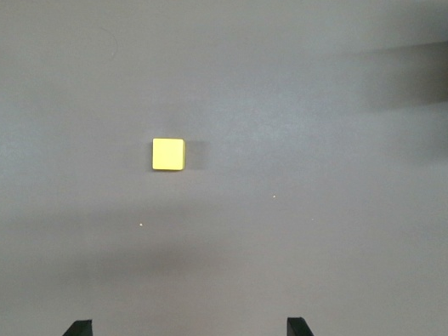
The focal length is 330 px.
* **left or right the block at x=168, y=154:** Left
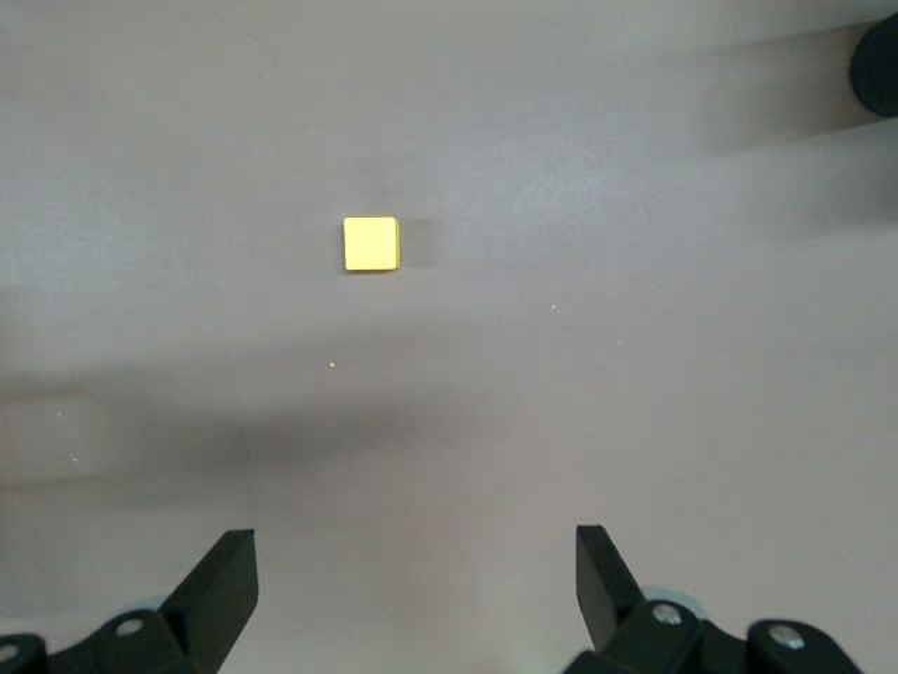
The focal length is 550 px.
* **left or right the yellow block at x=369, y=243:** Left
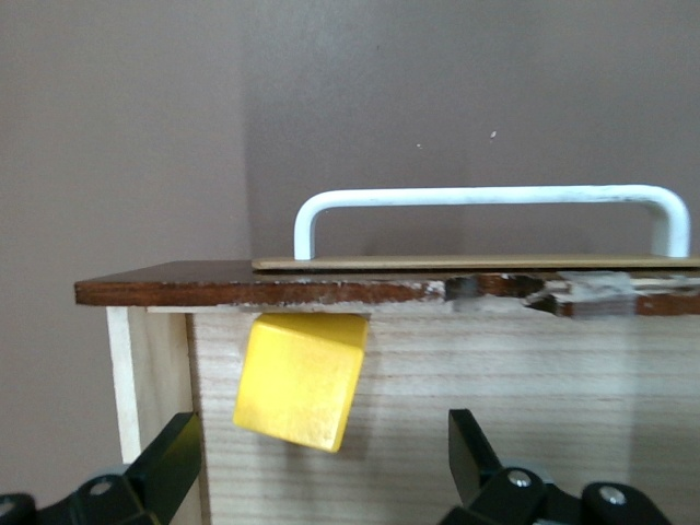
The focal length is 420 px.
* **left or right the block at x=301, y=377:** Left
